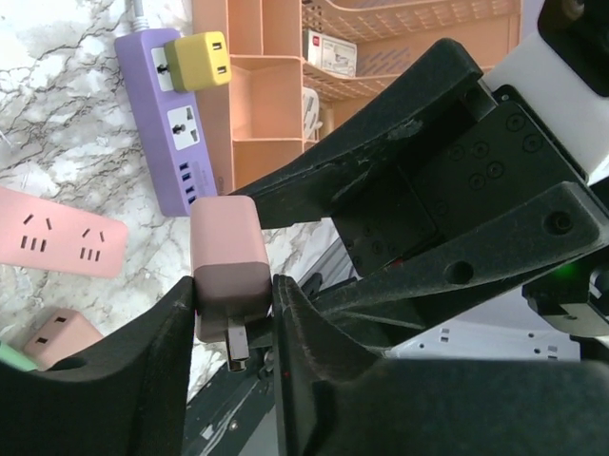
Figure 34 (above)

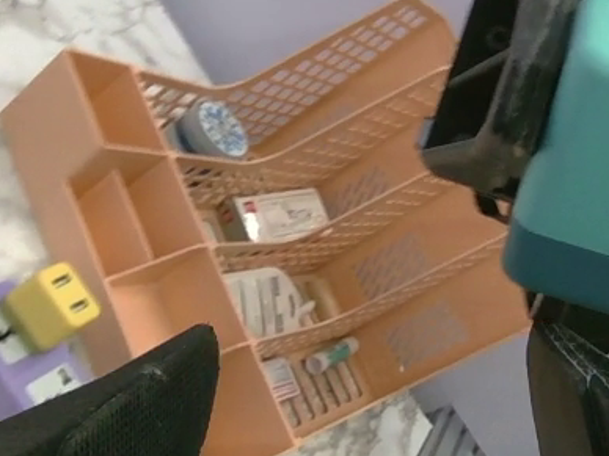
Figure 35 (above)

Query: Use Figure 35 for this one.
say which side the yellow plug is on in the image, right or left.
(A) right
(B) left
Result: B
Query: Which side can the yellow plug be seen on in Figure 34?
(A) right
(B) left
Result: B
